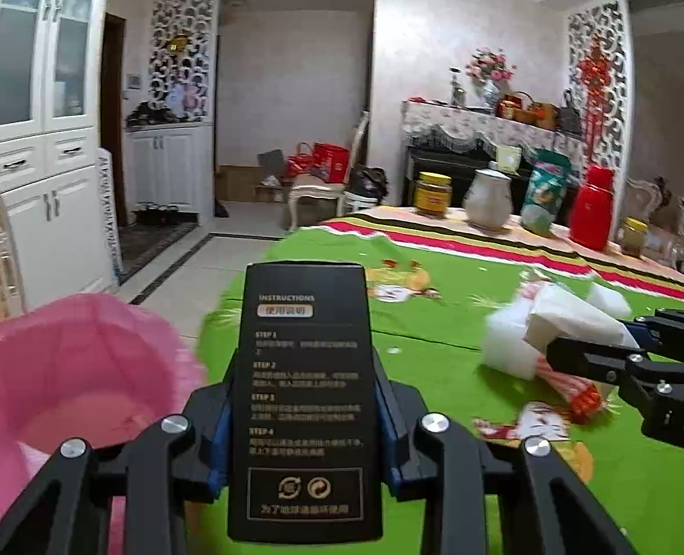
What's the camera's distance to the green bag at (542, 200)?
Approx. 0.836 m.
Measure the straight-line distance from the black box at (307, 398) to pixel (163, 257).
Approx. 2.622 m.
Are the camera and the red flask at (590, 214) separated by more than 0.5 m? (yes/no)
Yes.
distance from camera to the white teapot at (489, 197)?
Approx. 0.791 m.
